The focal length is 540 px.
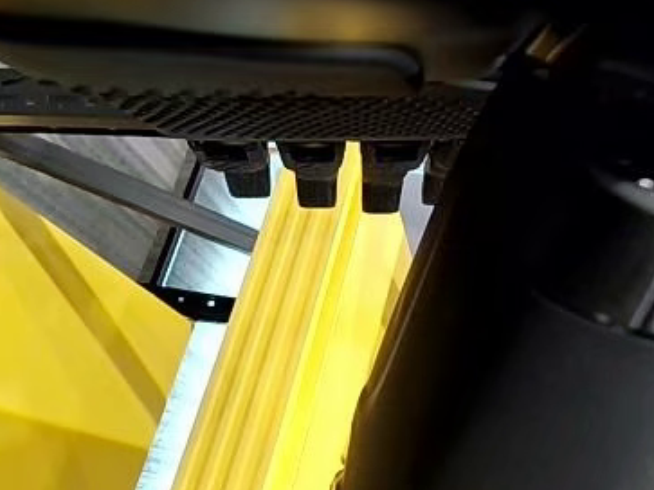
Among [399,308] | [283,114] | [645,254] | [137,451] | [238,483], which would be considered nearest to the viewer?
[645,254]

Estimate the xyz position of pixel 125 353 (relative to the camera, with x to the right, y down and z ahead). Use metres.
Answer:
(-0.253, 0.137, 0.695)

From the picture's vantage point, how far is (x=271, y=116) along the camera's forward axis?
0.094 metres

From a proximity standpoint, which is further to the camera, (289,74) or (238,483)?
(238,483)

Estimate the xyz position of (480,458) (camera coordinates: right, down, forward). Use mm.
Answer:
(17, 24, 59)

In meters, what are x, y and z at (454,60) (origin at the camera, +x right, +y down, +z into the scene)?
(0.014, -0.020, 0.058)

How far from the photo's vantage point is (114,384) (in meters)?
0.682

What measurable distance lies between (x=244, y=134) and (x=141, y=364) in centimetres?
68.2

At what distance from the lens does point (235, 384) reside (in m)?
0.262

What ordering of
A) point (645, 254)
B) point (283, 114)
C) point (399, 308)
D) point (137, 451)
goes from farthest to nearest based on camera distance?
1. point (137, 451)
2. point (283, 114)
3. point (399, 308)
4. point (645, 254)

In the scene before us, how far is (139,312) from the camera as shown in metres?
0.715

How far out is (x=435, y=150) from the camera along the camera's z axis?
135 millimetres

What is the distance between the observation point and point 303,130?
10.1 centimetres

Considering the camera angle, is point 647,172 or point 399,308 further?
point 399,308

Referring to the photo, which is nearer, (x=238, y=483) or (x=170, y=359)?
(x=238, y=483)

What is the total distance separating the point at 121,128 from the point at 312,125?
1.072 feet

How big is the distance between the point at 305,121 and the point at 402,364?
0.048m

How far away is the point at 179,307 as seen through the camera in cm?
82.3

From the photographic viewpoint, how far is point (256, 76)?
63mm

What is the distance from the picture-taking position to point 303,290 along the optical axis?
27.5 cm

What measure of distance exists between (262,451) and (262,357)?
0.141 feet

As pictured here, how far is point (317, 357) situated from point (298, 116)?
0.636 feet

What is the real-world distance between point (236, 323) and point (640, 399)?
23.8 centimetres
